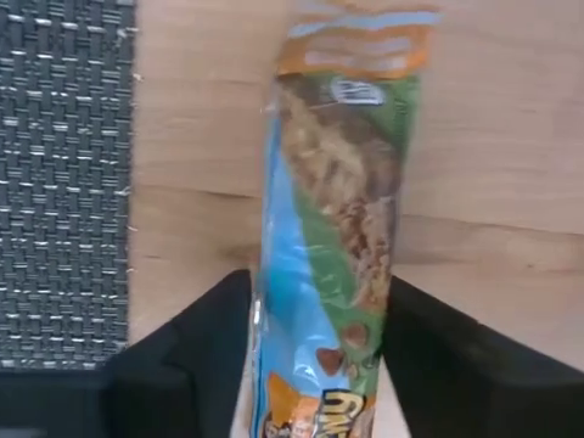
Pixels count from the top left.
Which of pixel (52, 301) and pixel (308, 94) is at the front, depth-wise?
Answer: Pixel (308, 94).
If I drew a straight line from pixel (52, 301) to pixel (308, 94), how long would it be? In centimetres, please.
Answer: Around 8.2 centimeters.
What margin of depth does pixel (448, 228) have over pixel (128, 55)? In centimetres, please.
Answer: Around 2.4 centimeters.
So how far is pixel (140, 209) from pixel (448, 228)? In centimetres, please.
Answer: Around 7.9 centimeters.
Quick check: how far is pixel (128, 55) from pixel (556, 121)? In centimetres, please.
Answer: Around 10.3 centimeters.
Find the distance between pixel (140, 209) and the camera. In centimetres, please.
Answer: Around 9.2 centimeters.
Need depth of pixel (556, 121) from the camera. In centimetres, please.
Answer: Around 9.9 centimeters.
